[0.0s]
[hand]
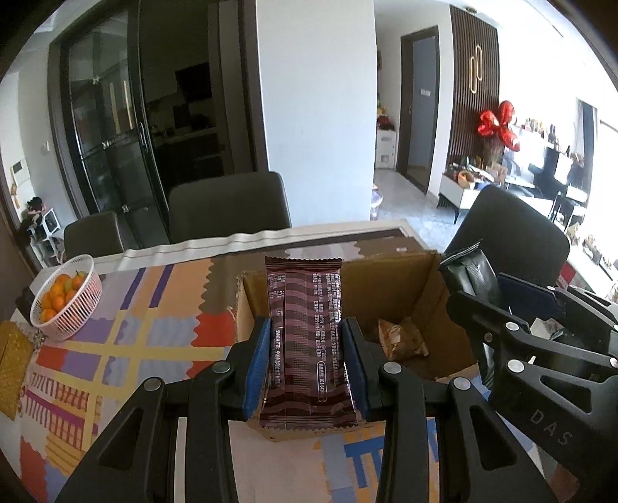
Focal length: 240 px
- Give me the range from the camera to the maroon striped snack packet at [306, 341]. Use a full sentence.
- The maroon striped snack packet at [306, 341] is at a depth of 12 cm.
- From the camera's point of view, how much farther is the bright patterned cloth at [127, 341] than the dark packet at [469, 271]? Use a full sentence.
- With the dark packet at [469, 271] set to zero depth, the bright patterned cloth at [127, 341] sits at 22 cm.
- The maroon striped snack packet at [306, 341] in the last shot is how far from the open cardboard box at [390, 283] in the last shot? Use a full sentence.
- The open cardboard box at [390, 283] in the last shot and the maroon striped snack packet at [306, 341] in the last shot sit about 19 cm from each other.
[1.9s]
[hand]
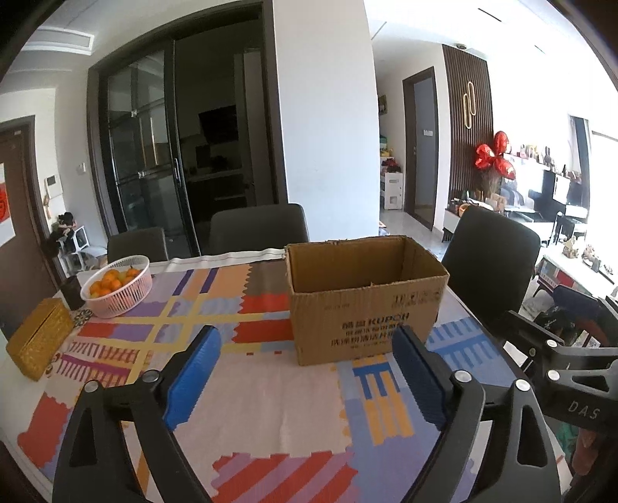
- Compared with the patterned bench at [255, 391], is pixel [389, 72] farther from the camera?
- Yes.
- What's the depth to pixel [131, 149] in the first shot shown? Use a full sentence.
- Relative to the camera, pixel [131, 149] in the first shot shown sits at a depth of 109 cm.
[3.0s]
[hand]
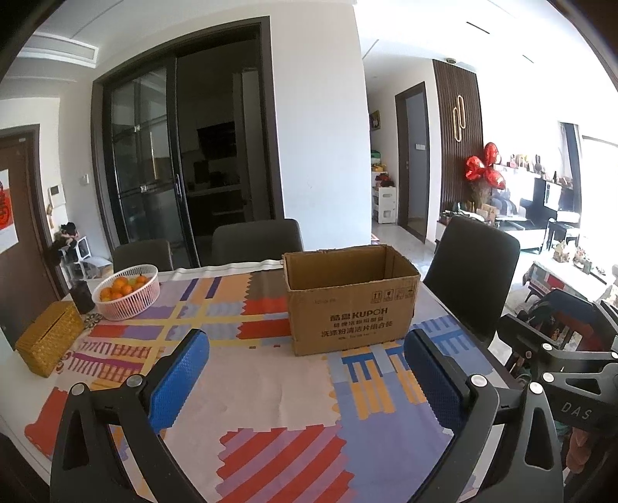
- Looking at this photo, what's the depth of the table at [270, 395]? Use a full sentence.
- Along the camera's viewing axis, the table at [270, 395] is 35 cm out.
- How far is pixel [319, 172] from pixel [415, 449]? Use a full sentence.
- The straight-line distance between pixel [319, 172] and pixel [415, 449] is 149 cm.
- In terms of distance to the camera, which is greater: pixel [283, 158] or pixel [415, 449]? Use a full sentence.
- Looking at pixel [283, 158] and pixel [415, 449], the one further back is pixel [283, 158].
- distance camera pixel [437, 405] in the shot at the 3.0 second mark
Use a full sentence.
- Looking through the camera, pixel [437, 405] in the shot at the 3.0 second mark is about 7 cm away.
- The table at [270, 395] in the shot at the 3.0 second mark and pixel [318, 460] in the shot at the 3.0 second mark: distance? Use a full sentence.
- The actual distance between the table at [270, 395] in the shot at the 3.0 second mark and pixel [318, 460] in the shot at the 3.0 second mark is close to 14 cm.
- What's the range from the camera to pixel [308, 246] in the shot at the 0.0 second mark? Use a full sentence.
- Pixel [308, 246] in the shot at the 0.0 second mark has a depth from the camera of 53 cm.
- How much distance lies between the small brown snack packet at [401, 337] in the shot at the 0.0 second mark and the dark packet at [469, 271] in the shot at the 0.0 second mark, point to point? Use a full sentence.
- Between the small brown snack packet at [401, 337] in the shot at the 0.0 second mark and the dark packet at [469, 271] in the shot at the 0.0 second mark, the distance is 19 cm.
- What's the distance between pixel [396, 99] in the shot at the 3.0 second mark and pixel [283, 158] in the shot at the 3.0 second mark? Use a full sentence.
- Measured in 3D, the distance from pixel [396, 99] in the shot at the 3.0 second mark to pixel [283, 158] in the shot at the 3.0 second mark is 272 cm.
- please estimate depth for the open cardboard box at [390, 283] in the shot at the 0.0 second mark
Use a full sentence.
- The distance from the camera to the open cardboard box at [390, 283] in the shot at the 0.0 second mark is 27 cm.
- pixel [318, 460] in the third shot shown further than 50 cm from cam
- No.
